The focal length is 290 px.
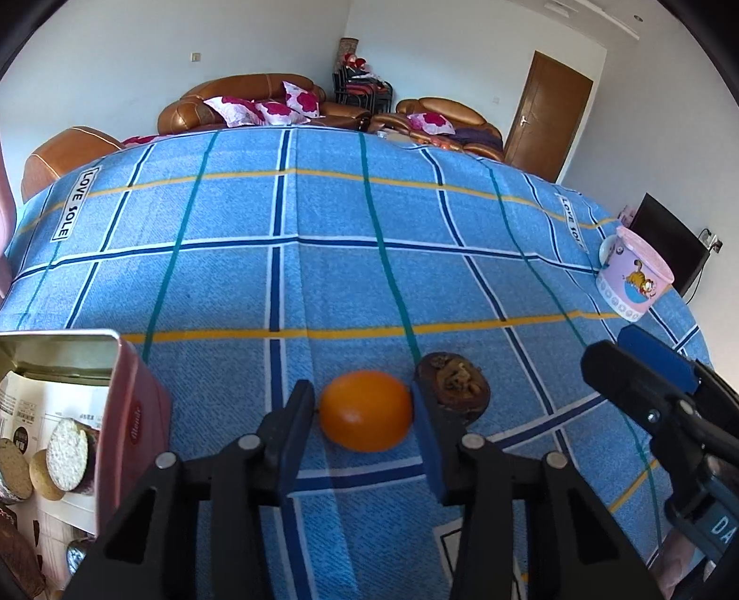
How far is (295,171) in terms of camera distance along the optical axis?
0.761 feet

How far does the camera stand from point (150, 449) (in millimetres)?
78

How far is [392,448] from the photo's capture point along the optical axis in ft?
0.39

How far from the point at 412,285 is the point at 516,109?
4.17 meters

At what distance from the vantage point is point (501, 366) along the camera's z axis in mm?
165

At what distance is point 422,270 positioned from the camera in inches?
8.35

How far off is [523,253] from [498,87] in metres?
4.04

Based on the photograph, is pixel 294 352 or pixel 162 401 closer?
pixel 162 401

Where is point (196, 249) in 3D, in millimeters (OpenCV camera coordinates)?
(-123, -38, 178)

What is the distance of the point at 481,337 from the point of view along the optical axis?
178 mm

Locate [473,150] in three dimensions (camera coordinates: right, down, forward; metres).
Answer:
(1.107, -1.592, 2.617)

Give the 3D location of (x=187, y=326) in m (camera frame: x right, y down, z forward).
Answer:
(-0.103, 0.014, 0.140)

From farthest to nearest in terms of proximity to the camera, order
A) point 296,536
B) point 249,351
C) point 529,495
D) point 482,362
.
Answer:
1. point 482,362
2. point 249,351
3. point 296,536
4. point 529,495

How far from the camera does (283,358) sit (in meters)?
0.14

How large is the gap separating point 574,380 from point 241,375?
8.53 inches

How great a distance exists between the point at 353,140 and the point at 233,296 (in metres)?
0.21

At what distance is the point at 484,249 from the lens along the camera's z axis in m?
0.25

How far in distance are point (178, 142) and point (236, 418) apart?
281 mm

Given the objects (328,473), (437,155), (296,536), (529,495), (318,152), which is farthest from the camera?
(437,155)

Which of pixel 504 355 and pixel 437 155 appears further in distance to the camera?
pixel 437 155

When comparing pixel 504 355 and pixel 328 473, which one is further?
pixel 504 355

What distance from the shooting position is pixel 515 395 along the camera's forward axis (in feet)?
0.49

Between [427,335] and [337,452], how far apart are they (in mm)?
89
